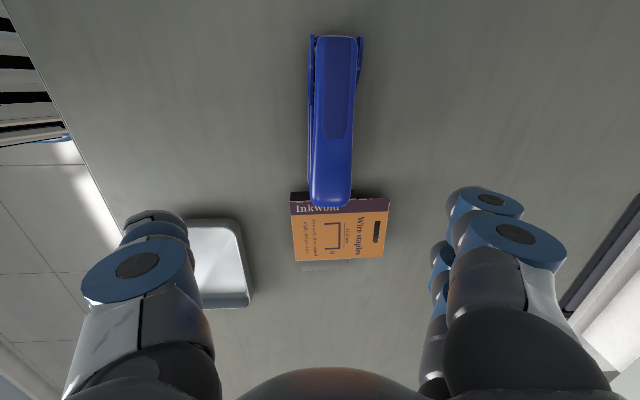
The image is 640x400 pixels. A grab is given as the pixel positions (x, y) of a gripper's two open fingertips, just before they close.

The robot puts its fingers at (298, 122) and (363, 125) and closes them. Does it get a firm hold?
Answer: Yes

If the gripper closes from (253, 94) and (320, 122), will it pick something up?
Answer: No

